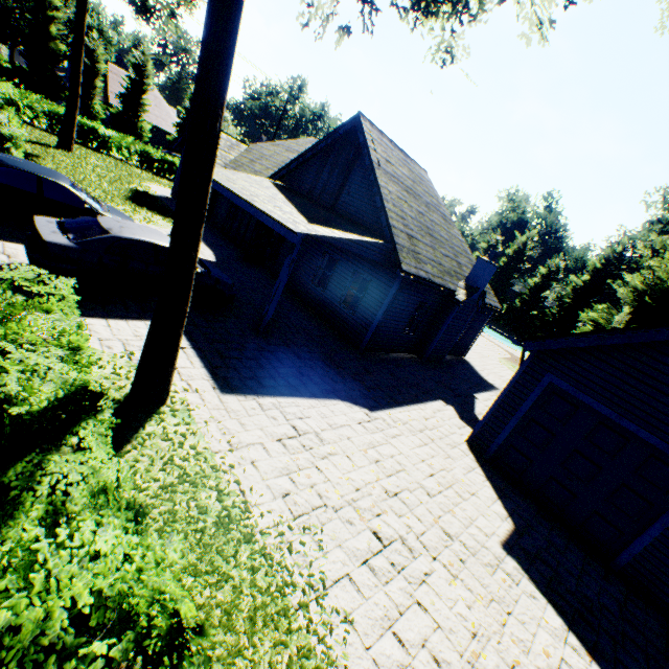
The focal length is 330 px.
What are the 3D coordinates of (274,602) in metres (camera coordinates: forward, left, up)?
(3.90, 0.70, -3.13)

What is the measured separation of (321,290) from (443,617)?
11.6 meters

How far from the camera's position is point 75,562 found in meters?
2.24

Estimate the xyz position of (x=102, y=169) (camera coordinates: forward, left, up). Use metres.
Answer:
(21.25, 14.71, 10.46)

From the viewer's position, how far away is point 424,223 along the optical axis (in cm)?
1445

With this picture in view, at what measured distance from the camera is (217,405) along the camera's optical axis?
653 centimetres

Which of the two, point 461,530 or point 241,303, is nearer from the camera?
point 461,530

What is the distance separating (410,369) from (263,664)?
11.1 metres

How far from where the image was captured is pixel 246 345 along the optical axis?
30.2 ft

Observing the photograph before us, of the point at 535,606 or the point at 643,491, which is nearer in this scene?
the point at 535,606

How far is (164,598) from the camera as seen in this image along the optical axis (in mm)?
2320

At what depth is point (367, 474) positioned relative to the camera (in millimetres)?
6703

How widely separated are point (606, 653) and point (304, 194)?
1664cm

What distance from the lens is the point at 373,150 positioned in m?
12.9

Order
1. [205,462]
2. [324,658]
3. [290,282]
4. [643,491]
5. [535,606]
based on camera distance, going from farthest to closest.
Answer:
1. [290,282]
2. [643,491]
3. [535,606]
4. [205,462]
5. [324,658]

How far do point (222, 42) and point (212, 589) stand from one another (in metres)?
6.08

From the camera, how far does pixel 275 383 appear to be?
8164mm

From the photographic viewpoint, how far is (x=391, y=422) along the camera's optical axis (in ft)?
29.6

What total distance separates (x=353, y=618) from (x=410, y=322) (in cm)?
1176

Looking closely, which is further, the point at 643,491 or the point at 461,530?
the point at 643,491

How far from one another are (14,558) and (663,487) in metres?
10.7

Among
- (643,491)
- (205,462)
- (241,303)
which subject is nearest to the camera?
(205,462)

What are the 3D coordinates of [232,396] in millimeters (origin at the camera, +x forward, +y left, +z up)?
(6957, 2120, -1294)
